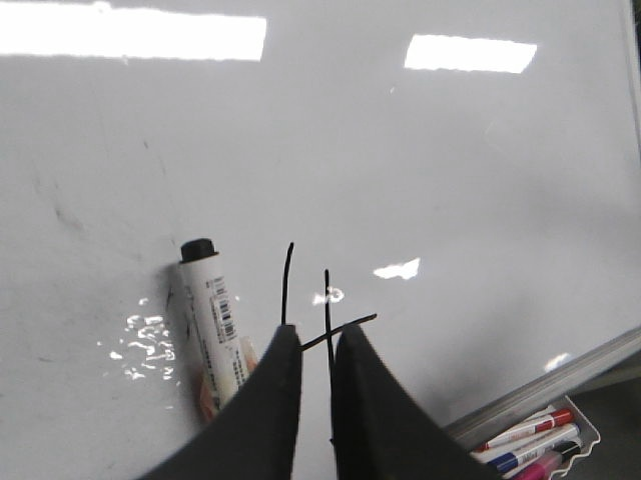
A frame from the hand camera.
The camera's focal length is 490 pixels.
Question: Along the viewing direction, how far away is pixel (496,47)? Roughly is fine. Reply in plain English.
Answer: It's 37 centimetres away.

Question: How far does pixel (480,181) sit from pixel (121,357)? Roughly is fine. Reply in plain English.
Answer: ~25 centimetres

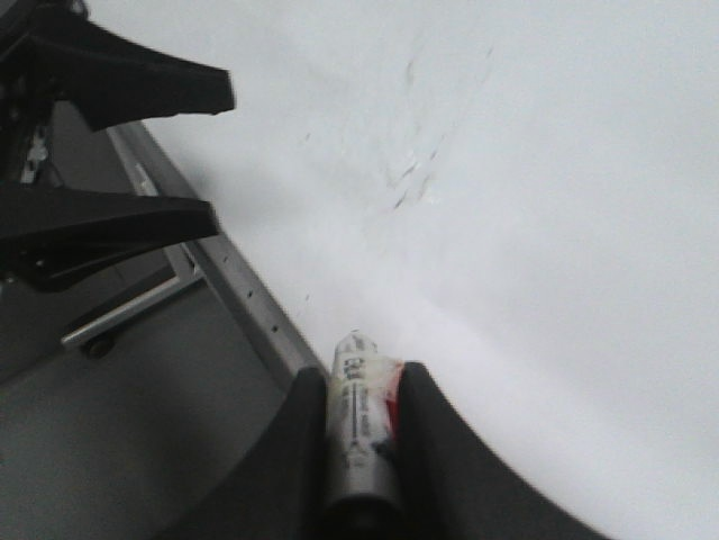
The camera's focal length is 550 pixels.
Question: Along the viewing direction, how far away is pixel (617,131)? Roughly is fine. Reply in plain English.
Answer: It's 22 centimetres away.

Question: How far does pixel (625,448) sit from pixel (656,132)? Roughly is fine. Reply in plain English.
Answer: ~12 centimetres

